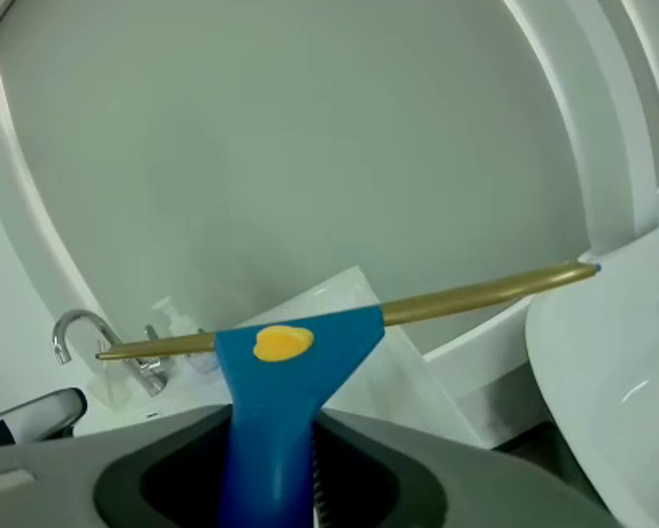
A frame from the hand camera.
viewer distance to the spot at pixel x=351, y=112 - 50.9cm
larger camera distance the spot at pixel x=251, y=407 or the spot at pixel x=385, y=128 - The spot at pixel x=385, y=128
nearer of the spot at pixel x=168, y=254 and the spot at pixel x=212, y=100 - The spot at pixel x=212, y=100
the spot at pixel x=196, y=173 depth - 51.4cm
estimated depth of the spot at pixel x=485, y=180 - 56.3cm
the spot at pixel x=251, y=407 ↔ the spot at pixel x=485, y=180 distance - 68.6cm
the spot at pixel x=212, y=100 distance from the spot at pixel x=196, y=173 - 17.7cm
